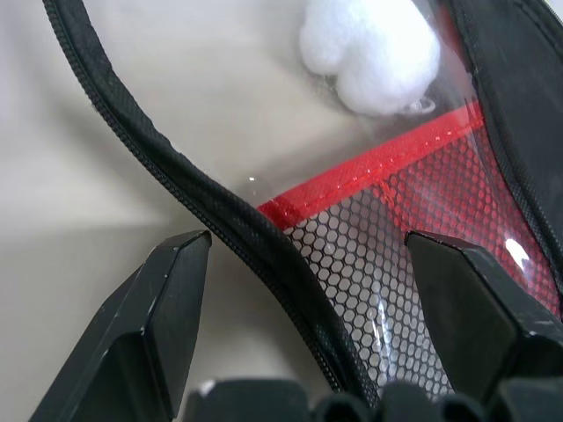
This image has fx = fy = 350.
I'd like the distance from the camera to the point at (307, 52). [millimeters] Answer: 134 mm.
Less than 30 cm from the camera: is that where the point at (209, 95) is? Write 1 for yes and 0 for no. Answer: 1
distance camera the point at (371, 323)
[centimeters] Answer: 10.7 cm.
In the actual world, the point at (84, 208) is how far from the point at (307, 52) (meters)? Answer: 0.097 m.
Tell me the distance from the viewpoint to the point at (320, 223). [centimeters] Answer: 11.0 cm.
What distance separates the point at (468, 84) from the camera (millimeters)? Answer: 152 mm.
